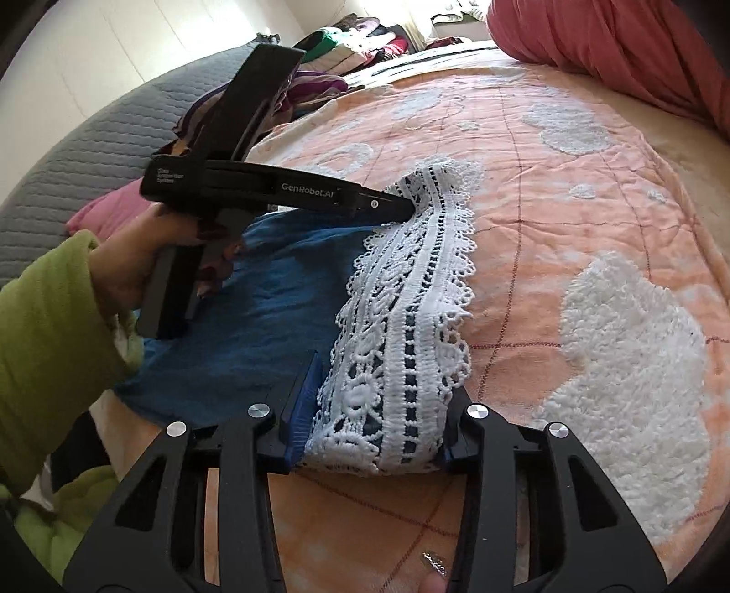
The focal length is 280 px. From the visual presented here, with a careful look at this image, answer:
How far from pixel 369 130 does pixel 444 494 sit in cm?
44.6

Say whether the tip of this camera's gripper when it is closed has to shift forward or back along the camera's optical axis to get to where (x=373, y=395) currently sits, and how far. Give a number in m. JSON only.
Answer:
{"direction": "back", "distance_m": 0.047}

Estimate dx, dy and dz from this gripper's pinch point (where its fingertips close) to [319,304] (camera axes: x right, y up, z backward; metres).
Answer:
(-0.026, 0.029, -0.025)

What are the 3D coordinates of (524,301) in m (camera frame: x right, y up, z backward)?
(0.070, -0.005, -0.109)

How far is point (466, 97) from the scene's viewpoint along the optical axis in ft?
1.11

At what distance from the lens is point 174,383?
153 mm

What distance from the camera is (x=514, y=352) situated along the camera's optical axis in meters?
0.10

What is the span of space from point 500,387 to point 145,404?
230mm

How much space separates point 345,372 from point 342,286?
0.07 m

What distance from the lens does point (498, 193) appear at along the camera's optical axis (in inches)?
6.69

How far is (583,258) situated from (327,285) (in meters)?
0.14

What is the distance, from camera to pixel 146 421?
0.506 feet

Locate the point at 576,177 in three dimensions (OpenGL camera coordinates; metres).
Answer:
(0.152, 0.081, -0.145)

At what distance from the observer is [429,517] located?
0.227 feet

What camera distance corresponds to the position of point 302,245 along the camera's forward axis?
196mm

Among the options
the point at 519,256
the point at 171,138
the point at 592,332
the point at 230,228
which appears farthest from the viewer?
the point at 171,138

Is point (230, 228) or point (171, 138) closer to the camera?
point (230, 228)

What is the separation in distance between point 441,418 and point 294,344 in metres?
0.09

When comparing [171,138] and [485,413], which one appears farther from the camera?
[171,138]

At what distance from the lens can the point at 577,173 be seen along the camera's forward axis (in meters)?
0.15

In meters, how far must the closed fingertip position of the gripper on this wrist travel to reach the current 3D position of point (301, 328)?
0.04

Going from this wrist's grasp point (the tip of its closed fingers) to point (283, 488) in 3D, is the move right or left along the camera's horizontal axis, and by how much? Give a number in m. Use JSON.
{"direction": "left", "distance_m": 0.036}

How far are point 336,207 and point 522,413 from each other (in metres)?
0.13

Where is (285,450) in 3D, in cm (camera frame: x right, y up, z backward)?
(-2.1, -4.2, -6.4)

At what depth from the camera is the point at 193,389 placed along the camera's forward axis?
144 millimetres

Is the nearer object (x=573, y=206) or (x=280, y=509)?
(x=280, y=509)

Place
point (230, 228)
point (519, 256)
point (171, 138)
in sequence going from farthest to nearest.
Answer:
1. point (171, 138)
2. point (230, 228)
3. point (519, 256)
